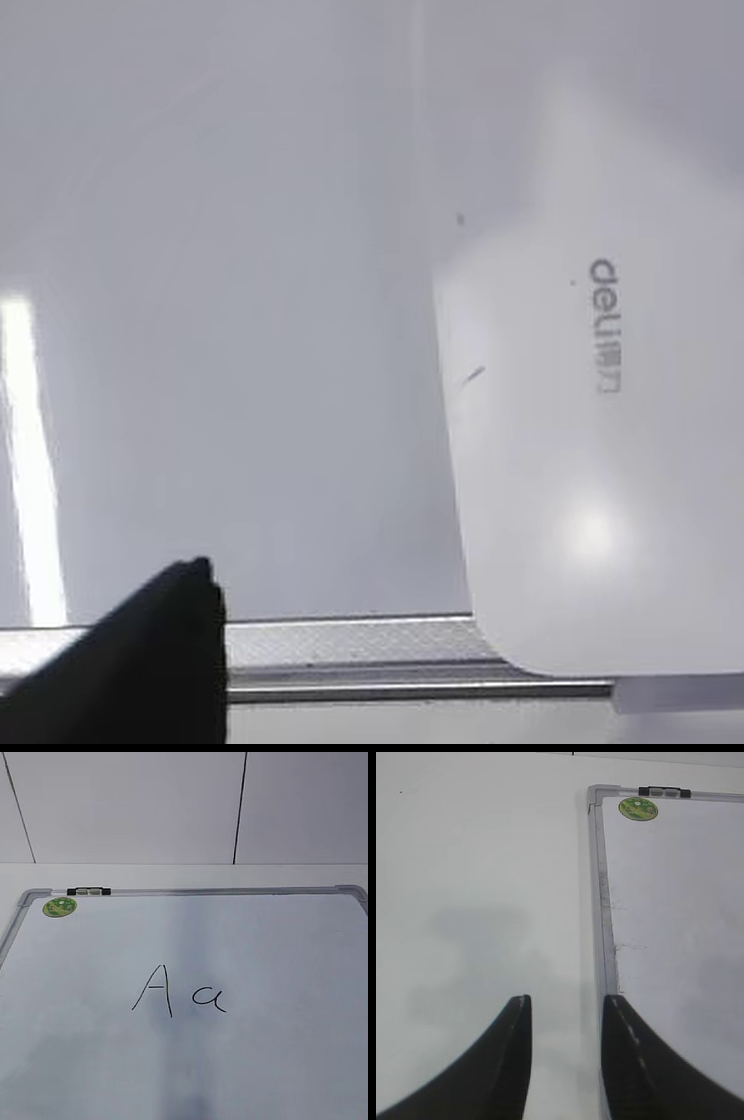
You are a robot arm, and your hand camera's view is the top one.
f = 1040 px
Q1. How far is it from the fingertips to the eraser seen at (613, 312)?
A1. 72mm.

